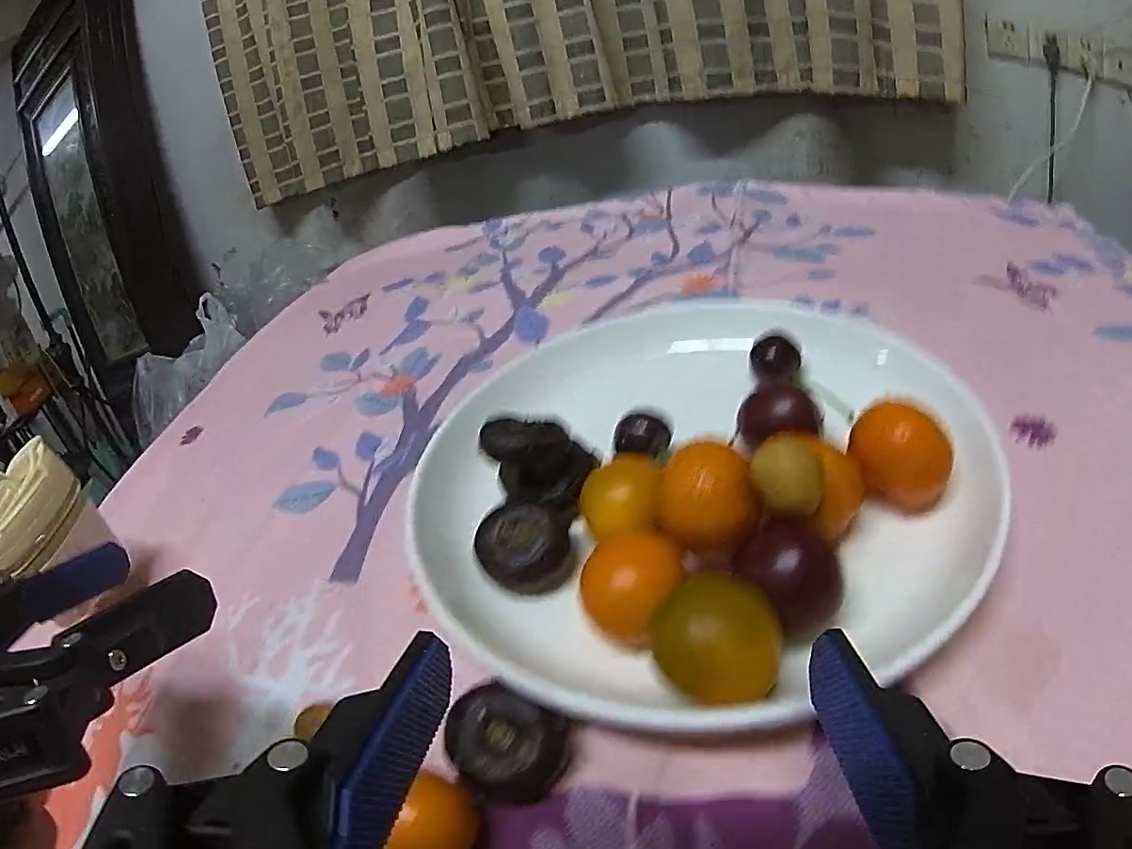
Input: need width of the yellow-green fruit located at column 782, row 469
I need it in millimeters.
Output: 24 mm
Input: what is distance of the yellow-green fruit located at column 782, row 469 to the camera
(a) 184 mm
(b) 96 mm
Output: a
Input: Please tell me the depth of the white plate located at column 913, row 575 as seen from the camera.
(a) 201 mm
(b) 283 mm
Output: a
